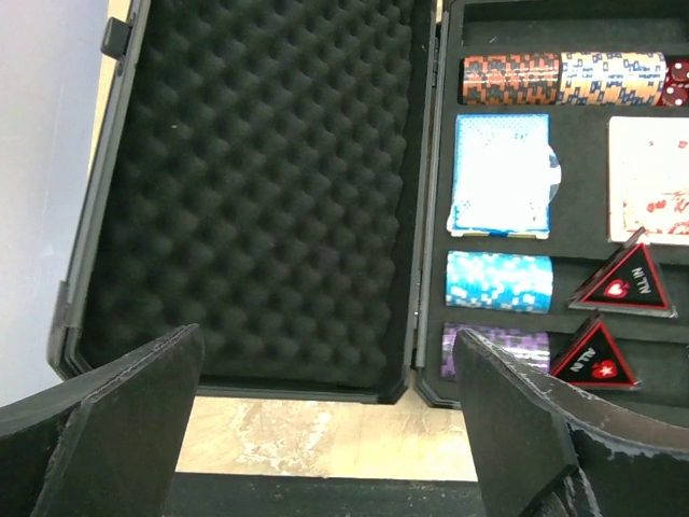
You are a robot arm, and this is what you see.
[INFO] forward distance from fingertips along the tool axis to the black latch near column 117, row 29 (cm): 15.5
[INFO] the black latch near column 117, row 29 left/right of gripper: left
